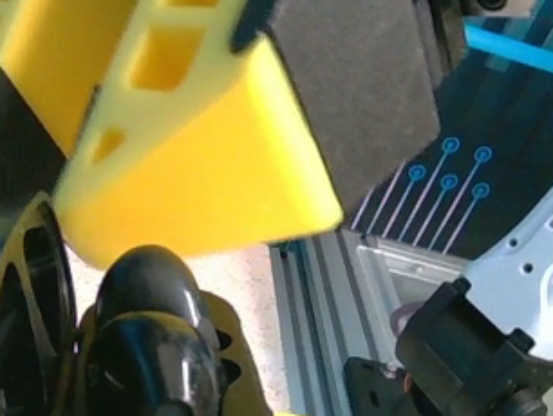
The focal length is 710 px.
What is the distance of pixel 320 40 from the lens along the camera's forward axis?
9.6cm

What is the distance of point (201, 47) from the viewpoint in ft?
0.301

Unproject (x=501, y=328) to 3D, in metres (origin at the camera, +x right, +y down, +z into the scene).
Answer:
(0.125, 0.068, 0.422)

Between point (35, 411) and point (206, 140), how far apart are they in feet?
0.140

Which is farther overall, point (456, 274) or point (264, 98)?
point (456, 274)

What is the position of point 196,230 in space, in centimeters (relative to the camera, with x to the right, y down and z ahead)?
(-1.2, 0.3, 10.2)

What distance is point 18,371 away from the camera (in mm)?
60

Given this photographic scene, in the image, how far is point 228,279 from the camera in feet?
2.087

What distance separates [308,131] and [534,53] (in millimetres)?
668

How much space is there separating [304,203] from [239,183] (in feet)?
0.036

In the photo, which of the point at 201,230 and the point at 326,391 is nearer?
the point at 201,230

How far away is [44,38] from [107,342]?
0.241 ft

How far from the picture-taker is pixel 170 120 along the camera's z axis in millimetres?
91

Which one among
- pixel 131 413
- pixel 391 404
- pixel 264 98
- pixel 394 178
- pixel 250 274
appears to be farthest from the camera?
pixel 394 178

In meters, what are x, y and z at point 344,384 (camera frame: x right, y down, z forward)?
(0.052, 0.140, 0.579)

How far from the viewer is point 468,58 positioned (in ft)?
2.302

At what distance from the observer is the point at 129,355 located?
0.062 meters

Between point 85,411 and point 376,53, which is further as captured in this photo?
point 376,53

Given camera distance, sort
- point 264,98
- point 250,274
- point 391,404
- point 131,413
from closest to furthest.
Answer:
point 131,413, point 264,98, point 391,404, point 250,274

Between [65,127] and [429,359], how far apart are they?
361 millimetres

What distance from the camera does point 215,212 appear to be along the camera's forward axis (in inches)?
3.97

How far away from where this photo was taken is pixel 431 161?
0.757m

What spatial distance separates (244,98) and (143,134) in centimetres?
1.5
